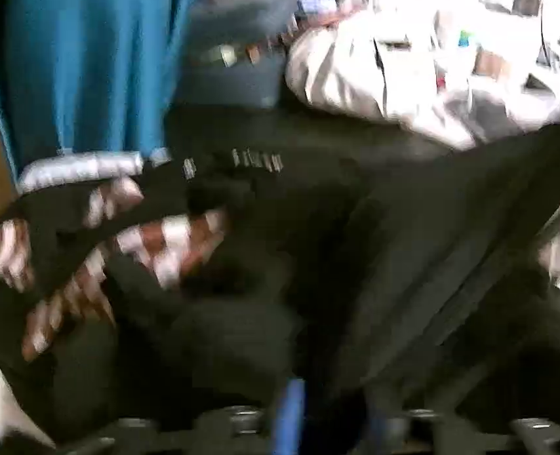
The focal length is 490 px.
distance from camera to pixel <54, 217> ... 47.0 centimetres
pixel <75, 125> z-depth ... 52.1 centimetres
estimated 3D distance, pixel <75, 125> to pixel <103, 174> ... 9.1 centimetres
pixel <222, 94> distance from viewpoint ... 67.0 centimetres
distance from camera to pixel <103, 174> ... 48.5 centimetres
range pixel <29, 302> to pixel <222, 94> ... 39.1 centimetres
